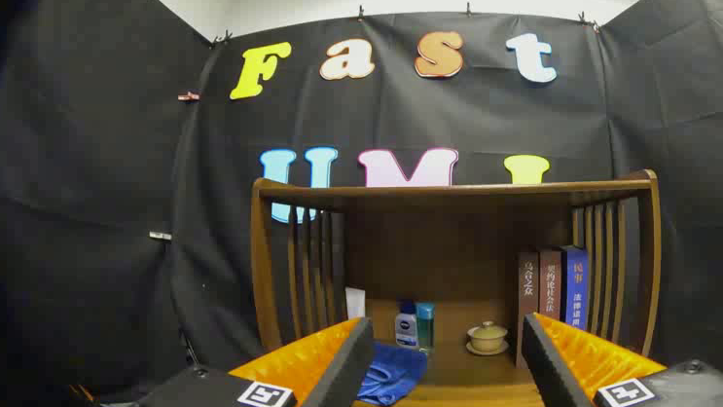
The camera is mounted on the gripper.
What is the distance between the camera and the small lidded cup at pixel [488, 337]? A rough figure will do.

54 centimetres

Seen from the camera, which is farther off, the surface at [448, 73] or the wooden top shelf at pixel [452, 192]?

the surface at [448, 73]

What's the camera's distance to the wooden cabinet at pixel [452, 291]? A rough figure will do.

67 centimetres

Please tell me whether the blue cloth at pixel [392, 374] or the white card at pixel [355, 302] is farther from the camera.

the white card

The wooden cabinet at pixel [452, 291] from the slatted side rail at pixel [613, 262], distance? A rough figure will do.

36 centimetres

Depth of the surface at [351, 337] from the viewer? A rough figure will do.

13 centimetres

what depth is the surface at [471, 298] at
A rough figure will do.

65 centimetres

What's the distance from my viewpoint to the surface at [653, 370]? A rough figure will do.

6 centimetres

